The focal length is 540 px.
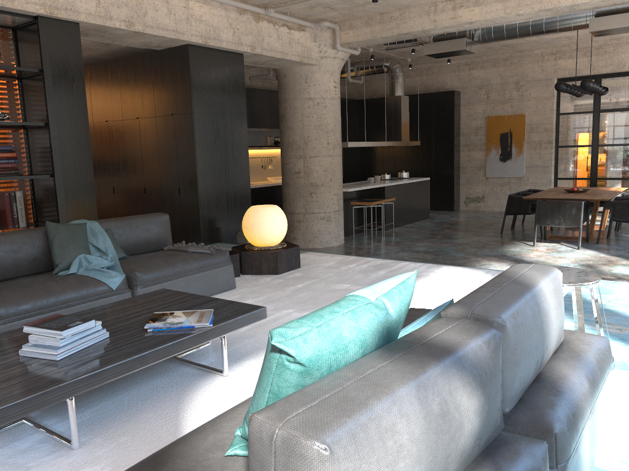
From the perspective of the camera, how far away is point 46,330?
96.5 inches

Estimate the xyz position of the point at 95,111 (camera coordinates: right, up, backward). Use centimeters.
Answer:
(-326, 184, -811)

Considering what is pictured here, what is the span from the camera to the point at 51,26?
5331 millimetres

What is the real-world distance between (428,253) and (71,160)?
528 cm

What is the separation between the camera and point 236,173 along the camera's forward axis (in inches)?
300

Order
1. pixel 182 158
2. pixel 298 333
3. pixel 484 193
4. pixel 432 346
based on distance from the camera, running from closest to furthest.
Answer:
pixel 298 333
pixel 432 346
pixel 182 158
pixel 484 193

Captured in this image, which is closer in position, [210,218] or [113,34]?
[113,34]

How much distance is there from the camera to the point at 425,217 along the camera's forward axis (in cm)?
1258

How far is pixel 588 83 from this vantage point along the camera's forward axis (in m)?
8.63

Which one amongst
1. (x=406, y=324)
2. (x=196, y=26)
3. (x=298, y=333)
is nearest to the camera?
(x=298, y=333)

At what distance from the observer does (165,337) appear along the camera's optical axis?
8.62 feet

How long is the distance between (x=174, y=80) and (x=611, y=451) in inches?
252

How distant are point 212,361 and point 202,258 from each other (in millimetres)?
1541

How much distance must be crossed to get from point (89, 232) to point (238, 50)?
4025 mm

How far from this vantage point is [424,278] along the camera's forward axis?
4.96 meters

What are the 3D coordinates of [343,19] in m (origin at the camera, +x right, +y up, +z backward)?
(0.45, 3.37, -8.48)

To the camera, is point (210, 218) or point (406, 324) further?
point (210, 218)

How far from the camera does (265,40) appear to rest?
7.74 m

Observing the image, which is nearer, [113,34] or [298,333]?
[298,333]

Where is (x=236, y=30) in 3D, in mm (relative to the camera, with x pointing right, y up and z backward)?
(-1043, 2737, -7255)

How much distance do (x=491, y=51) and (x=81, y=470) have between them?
12832 mm

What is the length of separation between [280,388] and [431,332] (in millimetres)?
452

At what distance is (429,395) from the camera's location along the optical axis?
1.22 m
